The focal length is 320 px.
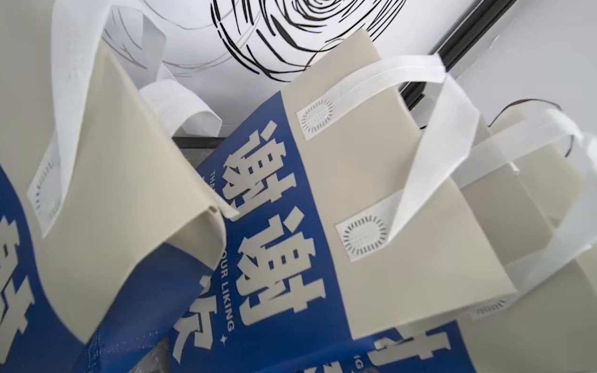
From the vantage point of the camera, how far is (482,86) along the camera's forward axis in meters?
0.62

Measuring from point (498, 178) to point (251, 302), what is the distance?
0.677ft

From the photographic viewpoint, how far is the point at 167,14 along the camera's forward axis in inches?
13.90

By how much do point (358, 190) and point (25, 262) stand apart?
178mm

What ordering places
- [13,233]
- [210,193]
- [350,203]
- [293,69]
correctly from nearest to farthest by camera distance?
[210,193]
[13,233]
[350,203]
[293,69]

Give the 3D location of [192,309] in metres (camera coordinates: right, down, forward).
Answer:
(-0.088, 0.095, 0.247)

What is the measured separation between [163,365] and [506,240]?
0.998 ft

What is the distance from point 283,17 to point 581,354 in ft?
1.39

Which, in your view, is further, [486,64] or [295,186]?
[486,64]

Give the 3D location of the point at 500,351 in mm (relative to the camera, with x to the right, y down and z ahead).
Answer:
(130, 102, 221)

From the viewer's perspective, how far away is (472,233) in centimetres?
17.3

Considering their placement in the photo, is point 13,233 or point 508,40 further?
point 508,40

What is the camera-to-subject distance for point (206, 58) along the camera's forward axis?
41.8 centimetres

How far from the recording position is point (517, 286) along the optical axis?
231 millimetres

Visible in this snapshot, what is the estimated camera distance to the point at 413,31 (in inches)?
23.02

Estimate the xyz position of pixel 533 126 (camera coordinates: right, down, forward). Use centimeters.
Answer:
(17.1, -4.0, 26.1)

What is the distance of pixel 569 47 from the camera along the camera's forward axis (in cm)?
53.6

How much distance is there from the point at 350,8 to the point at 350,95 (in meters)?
0.31

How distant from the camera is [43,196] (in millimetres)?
115

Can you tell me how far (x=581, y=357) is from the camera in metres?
0.20

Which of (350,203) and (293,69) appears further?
(293,69)

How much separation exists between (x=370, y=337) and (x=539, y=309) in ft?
0.41

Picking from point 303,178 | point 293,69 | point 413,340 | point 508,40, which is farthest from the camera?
point 508,40
